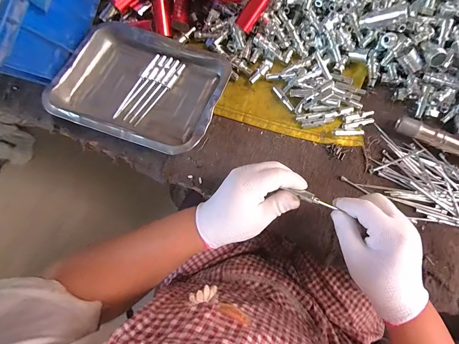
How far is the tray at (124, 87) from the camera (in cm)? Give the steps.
Opposite edges: (64, 64), (212, 116)
Physical span ≈ 25.7 cm
Apparent span = √((212 − 64)² + (116 − 64)²) = 157 px
Focal length ≈ 260 px
Depth = focal length × physical span / apparent span = 260 × 25.7 / 157 = 42.6 cm
